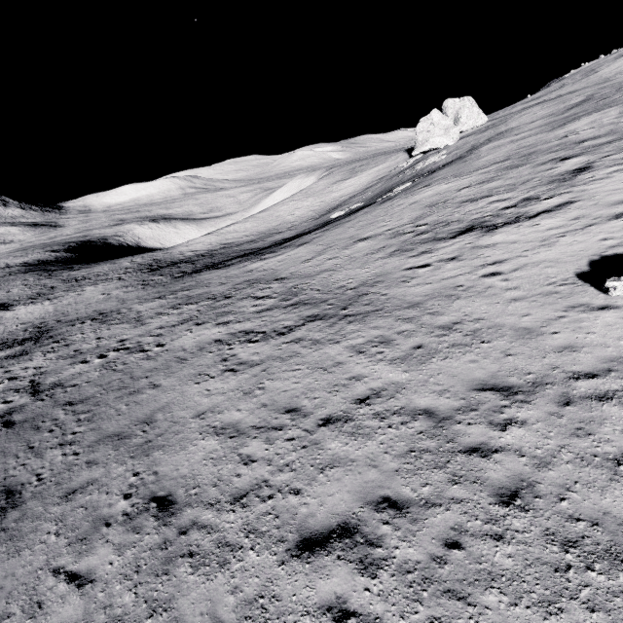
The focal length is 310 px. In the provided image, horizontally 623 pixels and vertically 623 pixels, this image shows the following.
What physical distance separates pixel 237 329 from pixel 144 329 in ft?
28.9

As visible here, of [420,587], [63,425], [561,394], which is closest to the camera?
[420,587]

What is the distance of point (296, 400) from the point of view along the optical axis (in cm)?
1013

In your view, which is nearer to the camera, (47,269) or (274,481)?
(274,481)

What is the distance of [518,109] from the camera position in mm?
64688

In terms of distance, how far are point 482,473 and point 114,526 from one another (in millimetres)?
8929

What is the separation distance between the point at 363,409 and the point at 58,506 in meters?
9.24

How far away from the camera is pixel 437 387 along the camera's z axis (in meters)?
8.73

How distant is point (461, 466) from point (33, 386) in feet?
69.6

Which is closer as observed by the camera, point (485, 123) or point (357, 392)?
point (357, 392)

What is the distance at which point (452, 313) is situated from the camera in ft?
37.5

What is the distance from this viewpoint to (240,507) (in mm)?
7402

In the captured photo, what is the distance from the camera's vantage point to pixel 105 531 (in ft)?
25.8

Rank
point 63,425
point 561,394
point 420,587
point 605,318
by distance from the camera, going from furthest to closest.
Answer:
1. point 63,425
2. point 605,318
3. point 561,394
4. point 420,587

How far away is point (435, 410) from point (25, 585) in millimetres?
10531

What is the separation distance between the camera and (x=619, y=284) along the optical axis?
9.17 metres

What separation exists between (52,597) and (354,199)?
5003cm

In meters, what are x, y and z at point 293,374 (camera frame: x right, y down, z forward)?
(-0.66, 2.31, 11.44)

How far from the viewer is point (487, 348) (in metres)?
9.36

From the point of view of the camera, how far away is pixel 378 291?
14.9m

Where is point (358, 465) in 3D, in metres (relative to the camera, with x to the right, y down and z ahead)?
(1.12, 3.67, 7.42)

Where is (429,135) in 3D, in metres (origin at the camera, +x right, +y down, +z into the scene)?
(18.84, -27.99, 49.62)

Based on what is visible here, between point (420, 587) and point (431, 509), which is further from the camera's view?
point (431, 509)
